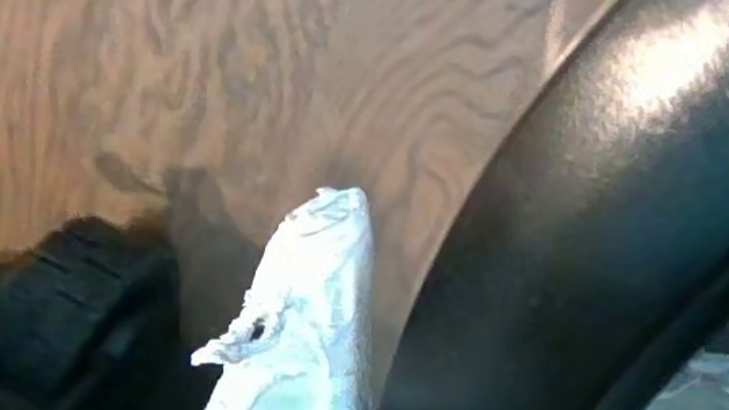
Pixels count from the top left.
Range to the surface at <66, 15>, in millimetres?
Roughly 496 millimetres

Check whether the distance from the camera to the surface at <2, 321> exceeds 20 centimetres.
Yes

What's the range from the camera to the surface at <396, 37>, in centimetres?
Roughly 42.9 centimetres

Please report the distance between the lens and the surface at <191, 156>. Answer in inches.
Roughly 20.1 inches

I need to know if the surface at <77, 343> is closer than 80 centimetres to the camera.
Yes

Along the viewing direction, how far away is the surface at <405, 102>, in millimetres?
Roughly 444 millimetres

